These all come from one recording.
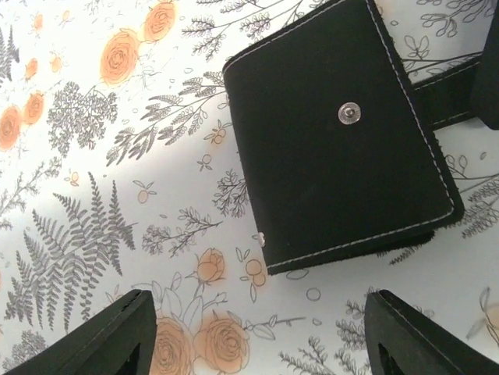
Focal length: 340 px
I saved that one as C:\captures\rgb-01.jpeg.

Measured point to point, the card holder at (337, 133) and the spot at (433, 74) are 46 mm apart.
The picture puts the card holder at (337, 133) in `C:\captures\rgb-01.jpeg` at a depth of 139 mm.
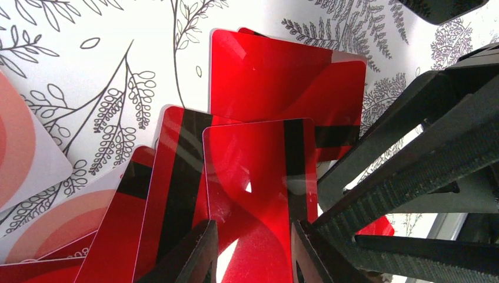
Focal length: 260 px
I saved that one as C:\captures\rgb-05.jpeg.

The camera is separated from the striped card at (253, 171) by 105 mm.
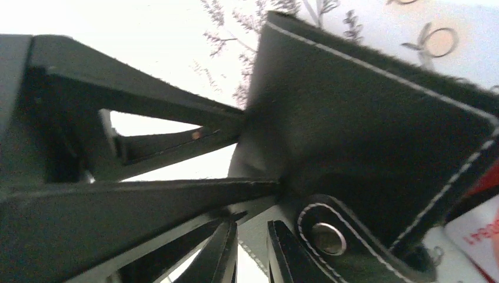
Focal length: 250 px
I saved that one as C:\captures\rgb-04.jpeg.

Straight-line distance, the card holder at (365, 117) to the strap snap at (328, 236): 35 mm.
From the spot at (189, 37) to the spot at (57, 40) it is 83 mm.
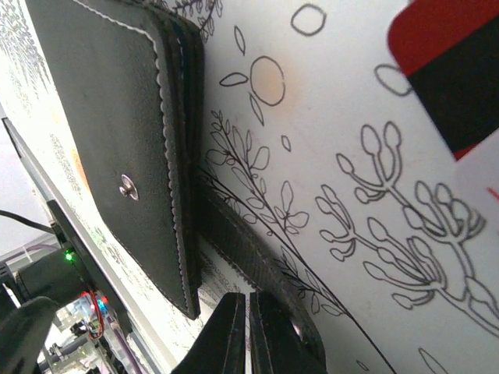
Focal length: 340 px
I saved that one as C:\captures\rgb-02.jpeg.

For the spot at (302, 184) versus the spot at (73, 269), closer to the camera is the spot at (302, 184).
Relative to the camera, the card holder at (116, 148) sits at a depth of 97 mm.
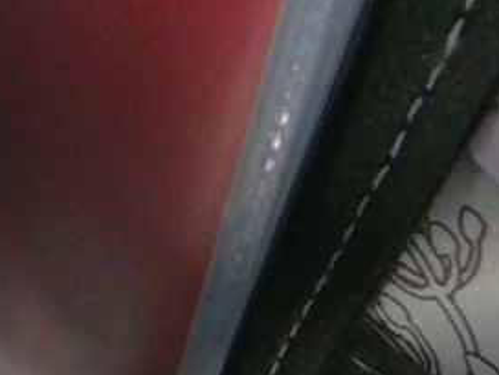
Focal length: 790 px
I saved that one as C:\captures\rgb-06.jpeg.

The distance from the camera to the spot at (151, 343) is 82 mm.
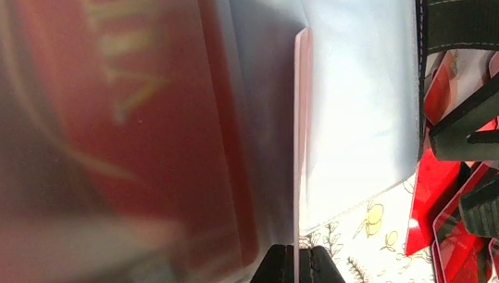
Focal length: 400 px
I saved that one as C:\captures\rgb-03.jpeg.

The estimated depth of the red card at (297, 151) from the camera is 106 mm.
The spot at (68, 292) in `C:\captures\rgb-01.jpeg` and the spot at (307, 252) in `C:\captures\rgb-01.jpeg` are 184 mm apart.
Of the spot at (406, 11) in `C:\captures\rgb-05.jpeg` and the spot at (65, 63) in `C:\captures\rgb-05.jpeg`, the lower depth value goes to the spot at (65, 63) in `C:\captures\rgb-05.jpeg`.
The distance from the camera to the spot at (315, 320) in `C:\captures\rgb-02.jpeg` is 82 mm.
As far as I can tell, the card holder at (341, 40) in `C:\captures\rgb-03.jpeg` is 108 mm from the camera.
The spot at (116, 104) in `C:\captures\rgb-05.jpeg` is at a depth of 80 mm.
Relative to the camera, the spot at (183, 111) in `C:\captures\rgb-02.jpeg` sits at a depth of 71 mm.
